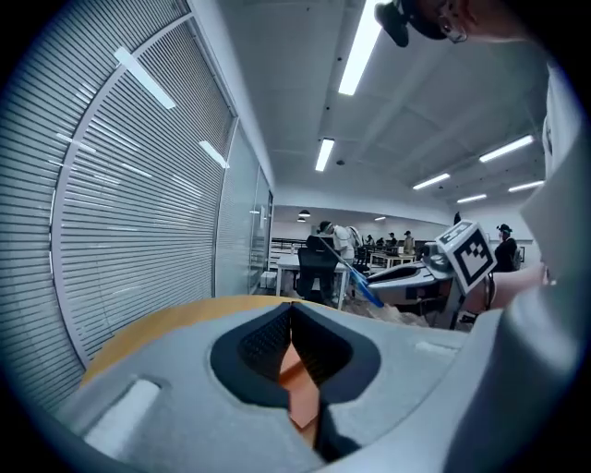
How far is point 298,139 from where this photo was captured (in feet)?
10.35

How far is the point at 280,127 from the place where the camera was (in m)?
2.72

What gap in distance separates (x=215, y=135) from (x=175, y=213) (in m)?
0.76

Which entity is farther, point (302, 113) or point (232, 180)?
point (302, 113)

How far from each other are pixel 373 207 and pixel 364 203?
1.199 feet

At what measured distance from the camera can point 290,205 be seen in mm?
4424

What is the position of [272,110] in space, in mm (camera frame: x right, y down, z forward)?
(-415, -2511, 2237)

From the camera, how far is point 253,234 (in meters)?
2.43

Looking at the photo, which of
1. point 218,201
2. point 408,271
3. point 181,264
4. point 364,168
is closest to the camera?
point 408,271

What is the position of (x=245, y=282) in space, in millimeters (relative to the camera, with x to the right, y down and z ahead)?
(-774, 761, 2098)

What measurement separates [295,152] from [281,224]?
2.66 metres

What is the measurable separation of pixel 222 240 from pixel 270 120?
9.291 ft

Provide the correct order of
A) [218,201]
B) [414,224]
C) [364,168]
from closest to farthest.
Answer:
[218,201] < [364,168] < [414,224]

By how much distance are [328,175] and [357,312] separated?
4.02 metres

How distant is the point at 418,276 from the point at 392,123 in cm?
376.7

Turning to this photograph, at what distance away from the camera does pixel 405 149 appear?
2.81 meters

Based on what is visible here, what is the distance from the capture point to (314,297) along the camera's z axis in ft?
5.56

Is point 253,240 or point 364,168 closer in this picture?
point 253,240

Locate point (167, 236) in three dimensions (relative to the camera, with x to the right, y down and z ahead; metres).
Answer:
(-0.719, 0.007, 0.636)

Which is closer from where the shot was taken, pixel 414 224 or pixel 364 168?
pixel 364 168

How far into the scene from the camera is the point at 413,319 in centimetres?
158.8

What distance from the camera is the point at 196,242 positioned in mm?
908

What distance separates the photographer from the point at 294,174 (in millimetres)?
4364
